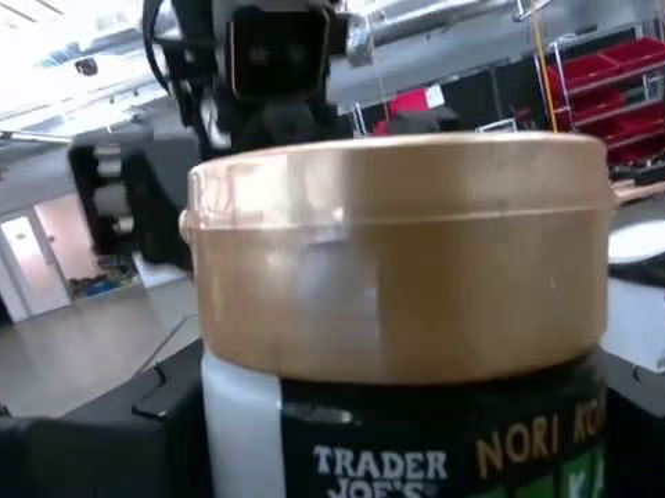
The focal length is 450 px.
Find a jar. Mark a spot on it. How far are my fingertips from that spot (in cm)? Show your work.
Where the fingertips would meet: at (376, 328), depth: about 10.9 cm
Jar: at (401, 253), depth: about 5.5 cm
Forward = object depth - fingertip depth = 5.5 - 10.9 = -5.4 cm
Right of the fingertips: about -0.2 cm
Down from the fingertips: about -1.8 cm
Total distance = sqrt(forward^2 + right^2 + down^2) = sqrt((-5.4)^2 + (-0.2)^2 + (-1.8)^2) = 5.7 cm
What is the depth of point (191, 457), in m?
0.066
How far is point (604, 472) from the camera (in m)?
0.066
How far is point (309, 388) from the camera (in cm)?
6.0
